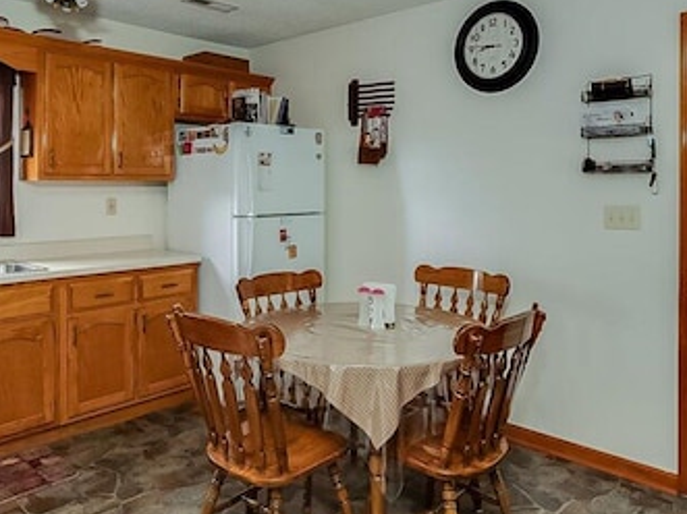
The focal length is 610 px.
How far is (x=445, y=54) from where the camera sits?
11.2 feet

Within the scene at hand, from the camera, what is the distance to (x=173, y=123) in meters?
3.88

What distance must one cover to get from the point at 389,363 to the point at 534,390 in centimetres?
148

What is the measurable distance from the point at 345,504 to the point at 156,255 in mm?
2154

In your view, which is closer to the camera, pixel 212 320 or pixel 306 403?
pixel 212 320

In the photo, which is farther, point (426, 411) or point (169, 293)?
point (169, 293)

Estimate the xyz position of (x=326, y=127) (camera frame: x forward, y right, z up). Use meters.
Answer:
(4.10, -0.12, 0.90)

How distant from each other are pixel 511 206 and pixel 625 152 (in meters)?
0.62

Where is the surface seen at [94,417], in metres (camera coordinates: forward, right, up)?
(3.46, -1.37, -0.87)

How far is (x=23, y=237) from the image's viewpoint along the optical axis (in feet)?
11.7

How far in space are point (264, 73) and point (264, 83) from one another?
0.55ft

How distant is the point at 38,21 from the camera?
3.46 meters

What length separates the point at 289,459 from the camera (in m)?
2.16

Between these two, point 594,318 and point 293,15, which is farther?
point 293,15

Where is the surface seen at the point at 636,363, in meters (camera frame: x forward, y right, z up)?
(2.91, 1.34, -0.47)

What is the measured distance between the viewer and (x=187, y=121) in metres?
4.06

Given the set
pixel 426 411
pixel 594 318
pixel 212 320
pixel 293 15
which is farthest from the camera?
pixel 293 15

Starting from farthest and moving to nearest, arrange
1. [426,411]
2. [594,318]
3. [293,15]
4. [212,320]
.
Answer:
[293,15] > [594,318] > [426,411] > [212,320]

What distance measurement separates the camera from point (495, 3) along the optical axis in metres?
3.13

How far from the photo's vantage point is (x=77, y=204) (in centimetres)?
378

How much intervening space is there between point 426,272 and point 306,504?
1.19m

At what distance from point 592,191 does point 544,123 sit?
42cm

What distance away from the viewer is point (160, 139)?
383cm
